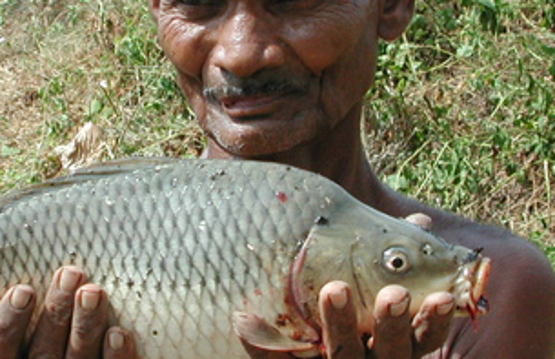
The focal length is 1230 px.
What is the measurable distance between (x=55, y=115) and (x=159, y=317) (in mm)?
5182

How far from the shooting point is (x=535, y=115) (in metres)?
5.09

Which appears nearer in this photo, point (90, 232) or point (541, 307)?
point (90, 232)

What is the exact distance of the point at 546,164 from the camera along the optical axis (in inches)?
195

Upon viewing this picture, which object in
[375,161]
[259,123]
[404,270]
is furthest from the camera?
[375,161]

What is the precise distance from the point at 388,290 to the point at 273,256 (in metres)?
0.17

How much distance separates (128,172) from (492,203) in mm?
3463

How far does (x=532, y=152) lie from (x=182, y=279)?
3.55 meters

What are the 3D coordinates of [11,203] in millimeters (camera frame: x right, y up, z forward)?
(-398, -35, 1836)

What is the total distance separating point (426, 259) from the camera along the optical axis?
1637 mm

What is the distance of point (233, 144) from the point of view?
6.98ft

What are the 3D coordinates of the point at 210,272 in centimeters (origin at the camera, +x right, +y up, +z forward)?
(-9, -13, 167)

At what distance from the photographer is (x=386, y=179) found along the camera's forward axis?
5358 mm

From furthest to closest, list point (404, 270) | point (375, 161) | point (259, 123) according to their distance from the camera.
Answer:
point (375, 161) > point (259, 123) > point (404, 270)

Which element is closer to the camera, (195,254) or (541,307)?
(195,254)

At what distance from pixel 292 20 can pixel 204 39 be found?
0.52ft

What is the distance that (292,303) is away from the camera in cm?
164

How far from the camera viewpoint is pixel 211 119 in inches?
85.0

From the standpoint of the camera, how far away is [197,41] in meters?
2.19

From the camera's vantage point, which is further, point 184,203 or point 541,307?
point 541,307

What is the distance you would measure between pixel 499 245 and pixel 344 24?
493 millimetres

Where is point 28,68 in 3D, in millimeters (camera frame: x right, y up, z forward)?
(-1511, 673, 7441)

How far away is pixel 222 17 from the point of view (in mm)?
2183
